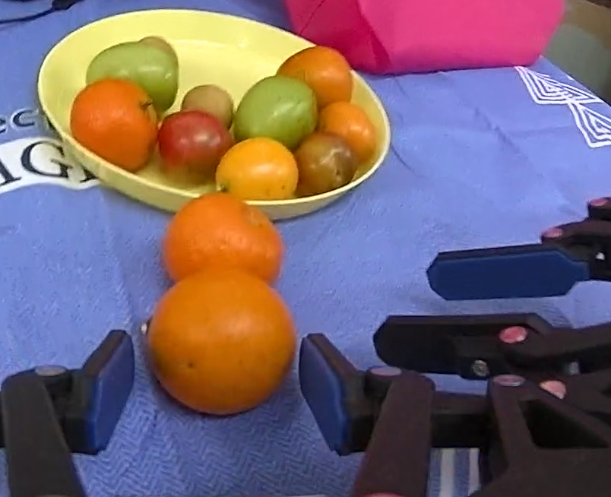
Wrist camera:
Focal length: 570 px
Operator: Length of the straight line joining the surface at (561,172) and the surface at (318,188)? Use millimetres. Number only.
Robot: 193
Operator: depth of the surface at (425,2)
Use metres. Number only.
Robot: 0.379
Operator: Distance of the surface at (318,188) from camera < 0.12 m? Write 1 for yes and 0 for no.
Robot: 0
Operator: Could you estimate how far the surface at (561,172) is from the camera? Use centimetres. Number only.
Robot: 34.9
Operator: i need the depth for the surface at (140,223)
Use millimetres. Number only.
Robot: 221
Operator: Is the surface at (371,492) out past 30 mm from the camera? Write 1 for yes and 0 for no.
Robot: 1
